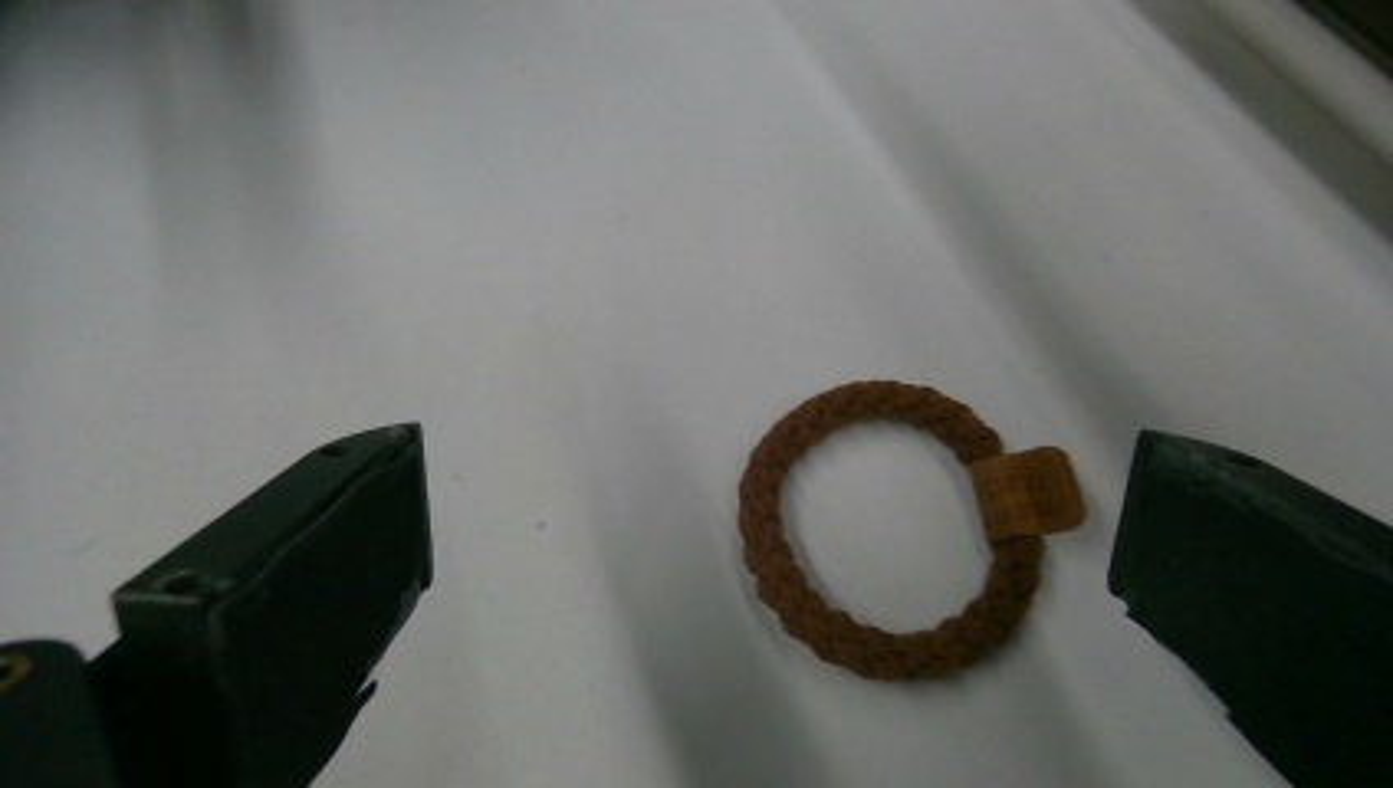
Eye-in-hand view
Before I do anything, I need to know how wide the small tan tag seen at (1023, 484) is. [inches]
0.6 in
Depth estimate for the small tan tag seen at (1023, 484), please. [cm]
12.0 cm
